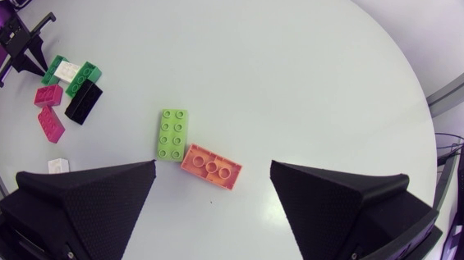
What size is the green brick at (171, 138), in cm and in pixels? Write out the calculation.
True span ≈ 6.1 cm
Opposite edges: (169, 160), (175, 109)
Span in pixels = sqrt((175 - 169)^2 + (160 - 109)^2) = 51 px
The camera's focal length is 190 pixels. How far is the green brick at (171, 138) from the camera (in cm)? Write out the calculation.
Distance = focal length * true span / span in pixels = 190 * 6.1 / 51 = 22.7 cm
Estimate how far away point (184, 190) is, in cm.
21.2
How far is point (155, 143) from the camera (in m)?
0.228
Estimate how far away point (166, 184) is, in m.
0.213
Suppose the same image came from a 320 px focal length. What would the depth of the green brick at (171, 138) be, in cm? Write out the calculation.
Distance = focal length * true span / span in pixels = 320 * 6.1 / 51 = 38.3 cm
